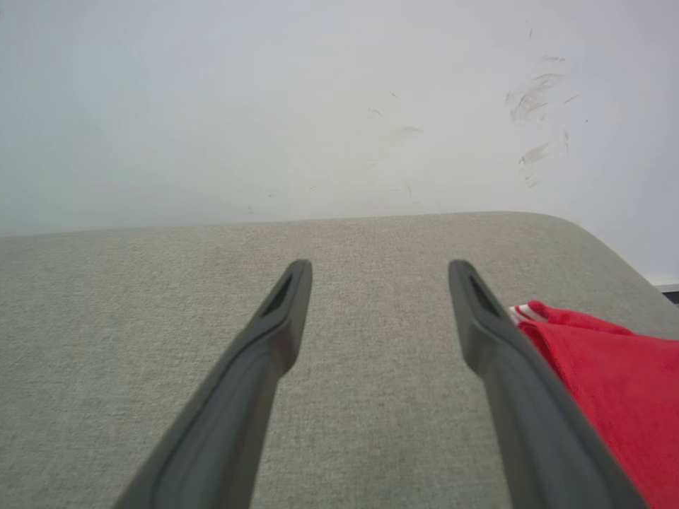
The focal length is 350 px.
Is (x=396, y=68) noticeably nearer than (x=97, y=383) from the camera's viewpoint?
No

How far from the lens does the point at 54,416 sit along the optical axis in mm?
220

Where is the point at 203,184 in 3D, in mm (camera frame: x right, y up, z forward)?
(-218, 113, 581)

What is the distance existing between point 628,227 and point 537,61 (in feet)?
1.27

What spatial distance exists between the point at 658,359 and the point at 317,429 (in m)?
0.21

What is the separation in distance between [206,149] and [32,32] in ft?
0.84

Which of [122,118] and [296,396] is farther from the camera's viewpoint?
[122,118]

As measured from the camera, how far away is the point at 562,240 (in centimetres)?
35.9

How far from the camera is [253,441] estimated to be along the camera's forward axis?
6.8cm

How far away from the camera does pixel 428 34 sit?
45.8 cm

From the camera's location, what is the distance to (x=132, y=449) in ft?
0.65

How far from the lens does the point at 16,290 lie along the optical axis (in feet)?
1.10

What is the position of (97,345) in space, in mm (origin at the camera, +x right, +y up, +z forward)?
(-176, -66, 267)

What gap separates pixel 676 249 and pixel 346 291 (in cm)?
78.1

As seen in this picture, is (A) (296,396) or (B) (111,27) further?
(B) (111,27)

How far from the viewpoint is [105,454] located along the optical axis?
198 millimetres

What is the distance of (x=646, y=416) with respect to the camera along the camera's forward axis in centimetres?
15.4
